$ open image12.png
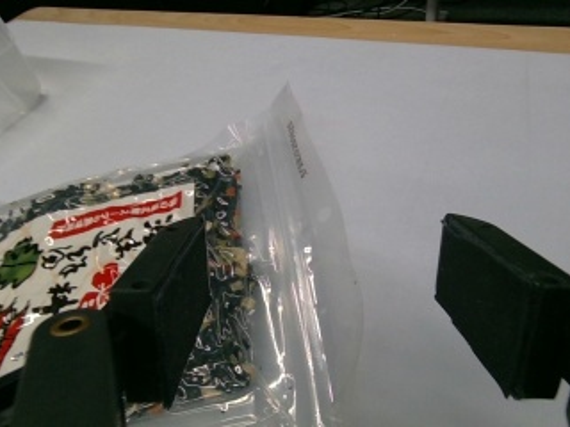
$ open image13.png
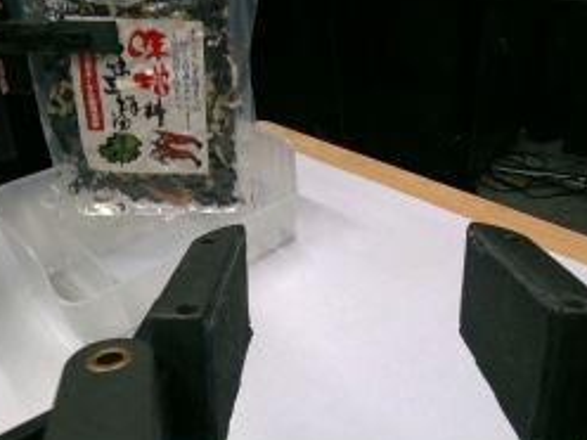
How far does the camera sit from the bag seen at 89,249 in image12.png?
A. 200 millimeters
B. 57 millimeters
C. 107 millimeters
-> A
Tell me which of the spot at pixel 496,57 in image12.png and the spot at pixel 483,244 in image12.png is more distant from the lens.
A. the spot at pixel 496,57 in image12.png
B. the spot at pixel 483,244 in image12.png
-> A
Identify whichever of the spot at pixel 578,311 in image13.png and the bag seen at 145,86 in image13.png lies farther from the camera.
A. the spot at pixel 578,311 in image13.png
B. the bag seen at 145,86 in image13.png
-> B
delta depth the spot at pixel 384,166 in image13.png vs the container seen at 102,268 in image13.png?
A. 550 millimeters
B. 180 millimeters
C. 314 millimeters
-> B
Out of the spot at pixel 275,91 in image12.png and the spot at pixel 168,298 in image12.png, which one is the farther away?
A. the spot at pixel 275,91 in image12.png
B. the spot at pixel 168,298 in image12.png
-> A
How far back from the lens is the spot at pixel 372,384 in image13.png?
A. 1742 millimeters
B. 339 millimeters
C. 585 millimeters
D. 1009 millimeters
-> B
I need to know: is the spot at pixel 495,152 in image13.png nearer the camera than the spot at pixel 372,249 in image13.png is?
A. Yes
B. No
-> B
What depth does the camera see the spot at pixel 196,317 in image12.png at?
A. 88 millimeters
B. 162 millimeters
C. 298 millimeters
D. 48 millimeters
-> A
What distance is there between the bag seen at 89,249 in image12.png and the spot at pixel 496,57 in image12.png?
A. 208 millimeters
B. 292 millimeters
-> B
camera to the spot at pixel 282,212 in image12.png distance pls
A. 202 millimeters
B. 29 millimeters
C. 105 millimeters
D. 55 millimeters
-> A
